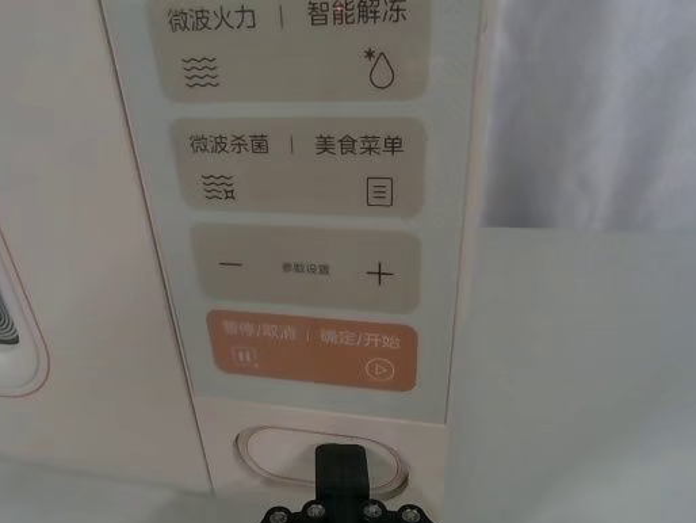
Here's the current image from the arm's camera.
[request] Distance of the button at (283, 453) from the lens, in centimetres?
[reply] It's 17.2 cm away.
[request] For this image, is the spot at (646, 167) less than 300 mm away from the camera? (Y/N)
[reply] N
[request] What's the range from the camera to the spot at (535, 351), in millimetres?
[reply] The camera is 282 mm from the spot at (535, 351).
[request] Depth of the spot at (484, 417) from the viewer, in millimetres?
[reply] Depth: 243 mm.
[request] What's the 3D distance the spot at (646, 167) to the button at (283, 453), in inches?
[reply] approx 15.9 in
